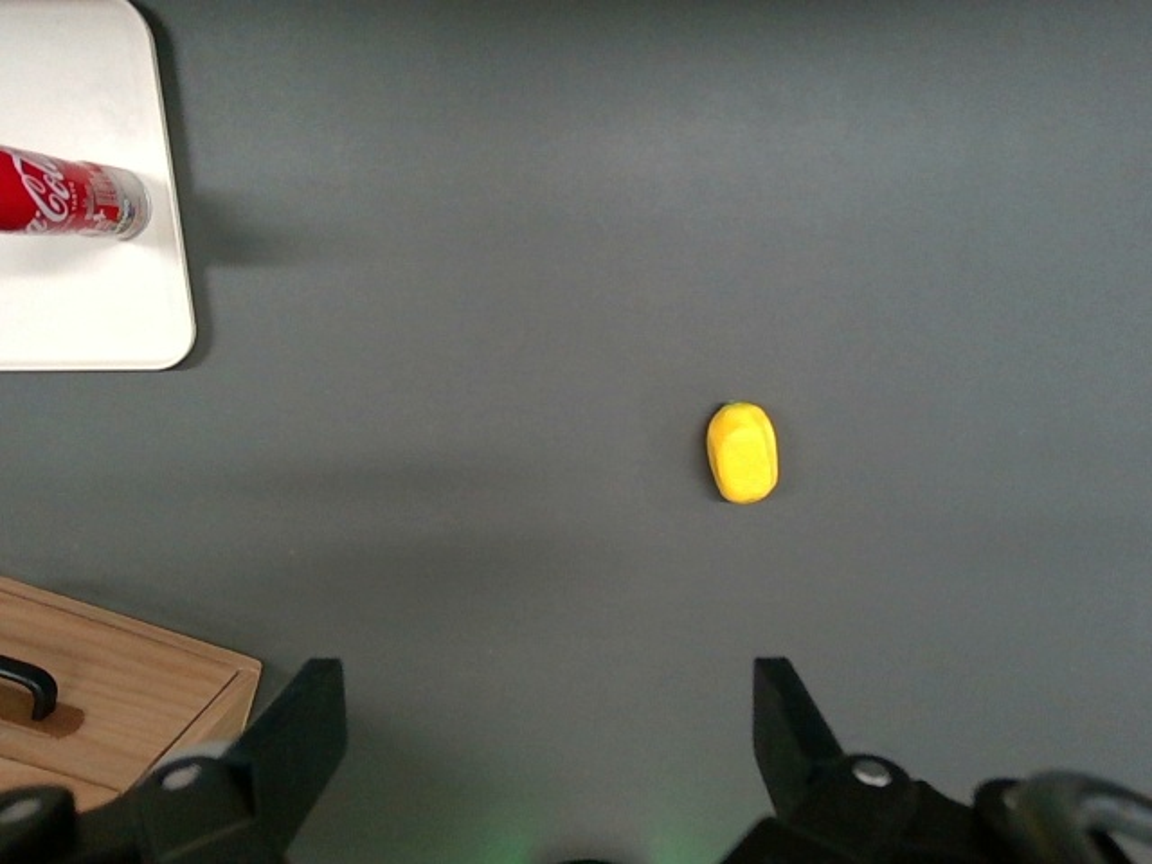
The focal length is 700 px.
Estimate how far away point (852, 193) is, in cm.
51.8
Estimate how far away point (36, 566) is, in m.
0.592
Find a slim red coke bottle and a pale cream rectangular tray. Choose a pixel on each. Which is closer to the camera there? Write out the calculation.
Slim red coke bottle: at (72, 191), depth ≈ 44.6 cm
Pale cream rectangular tray: at (90, 305), depth ≈ 53.6 cm
Comparison: 44.6 < 53.6
Answer: slim red coke bottle
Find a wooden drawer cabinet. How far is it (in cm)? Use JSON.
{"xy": [108, 702], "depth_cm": 50.9}
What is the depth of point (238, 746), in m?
0.106
